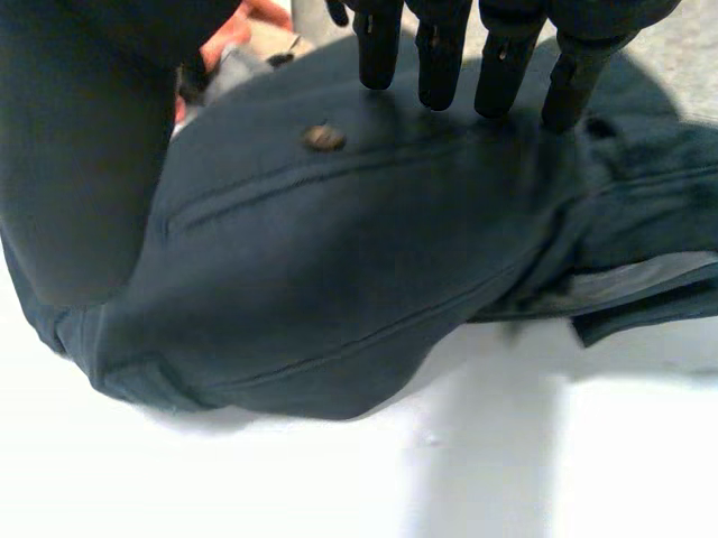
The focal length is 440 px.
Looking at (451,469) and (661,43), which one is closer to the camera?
(451,469)

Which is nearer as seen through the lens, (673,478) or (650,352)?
(673,478)

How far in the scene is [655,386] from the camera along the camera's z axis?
0.575ft

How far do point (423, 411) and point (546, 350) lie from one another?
0.204 ft

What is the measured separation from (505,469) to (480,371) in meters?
0.039

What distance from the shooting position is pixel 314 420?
17.6 cm

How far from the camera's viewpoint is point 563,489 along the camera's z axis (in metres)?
0.144

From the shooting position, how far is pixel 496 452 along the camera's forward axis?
0.156m

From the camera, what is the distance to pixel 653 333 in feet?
0.657

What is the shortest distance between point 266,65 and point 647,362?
0.441 metres

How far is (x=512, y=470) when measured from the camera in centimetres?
15.1

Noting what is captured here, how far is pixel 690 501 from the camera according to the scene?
13.7 cm

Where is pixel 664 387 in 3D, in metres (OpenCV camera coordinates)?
(0.124, 0.049, 0.175)

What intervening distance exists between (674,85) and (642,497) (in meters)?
0.599

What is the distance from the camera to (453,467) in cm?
15.4

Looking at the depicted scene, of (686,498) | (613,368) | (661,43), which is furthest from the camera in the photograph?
(661,43)

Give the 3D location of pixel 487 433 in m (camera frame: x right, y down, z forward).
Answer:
(0.048, 0.062, 0.161)

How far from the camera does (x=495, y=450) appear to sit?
157mm

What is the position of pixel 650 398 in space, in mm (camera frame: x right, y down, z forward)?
(115, 52, 170)

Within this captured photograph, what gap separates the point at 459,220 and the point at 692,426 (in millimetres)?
118

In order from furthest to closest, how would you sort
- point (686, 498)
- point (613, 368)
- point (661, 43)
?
point (661, 43) > point (613, 368) > point (686, 498)

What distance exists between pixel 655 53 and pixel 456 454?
2.039 feet

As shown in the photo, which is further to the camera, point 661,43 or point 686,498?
point 661,43
